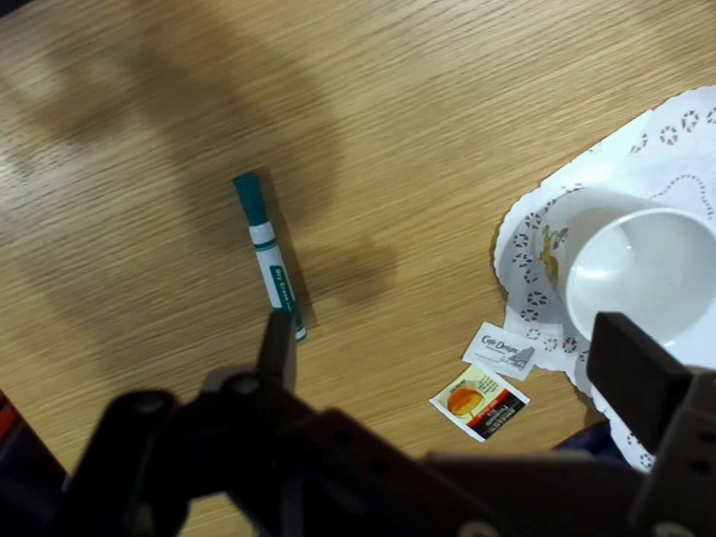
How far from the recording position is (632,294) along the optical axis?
40.3 centimetres

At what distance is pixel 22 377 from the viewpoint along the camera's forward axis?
439 mm

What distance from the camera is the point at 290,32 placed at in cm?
35.4

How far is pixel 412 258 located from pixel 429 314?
52mm

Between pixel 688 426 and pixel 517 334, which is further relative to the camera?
pixel 517 334

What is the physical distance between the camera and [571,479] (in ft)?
0.301

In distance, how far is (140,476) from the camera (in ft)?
0.285

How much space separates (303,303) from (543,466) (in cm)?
34.3

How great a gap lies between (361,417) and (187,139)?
27.3cm

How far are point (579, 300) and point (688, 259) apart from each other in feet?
0.235

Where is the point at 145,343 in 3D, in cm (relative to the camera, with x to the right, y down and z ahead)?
(-17.1, 6.0, 43.3)

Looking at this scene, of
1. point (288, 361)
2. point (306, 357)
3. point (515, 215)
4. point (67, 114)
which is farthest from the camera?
point (306, 357)

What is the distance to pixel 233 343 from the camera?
17.28 inches

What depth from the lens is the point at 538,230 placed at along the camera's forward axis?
41.5cm

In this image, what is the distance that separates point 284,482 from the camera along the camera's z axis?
0.315ft

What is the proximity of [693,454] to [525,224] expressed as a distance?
0.341m

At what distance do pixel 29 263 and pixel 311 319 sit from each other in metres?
0.216

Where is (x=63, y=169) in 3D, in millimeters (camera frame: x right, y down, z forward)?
(-207, -69, 377)

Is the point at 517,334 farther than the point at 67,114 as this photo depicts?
Yes

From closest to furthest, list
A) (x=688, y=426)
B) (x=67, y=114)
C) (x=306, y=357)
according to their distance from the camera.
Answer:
(x=688, y=426), (x=67, y=114), (x=306, y=357)

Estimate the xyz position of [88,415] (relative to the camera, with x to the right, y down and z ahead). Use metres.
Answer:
(-0.230, 0.125, 0.458)

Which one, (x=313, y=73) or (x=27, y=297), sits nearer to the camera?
(x=313, y=73)

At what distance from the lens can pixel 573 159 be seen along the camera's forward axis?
1.310ft
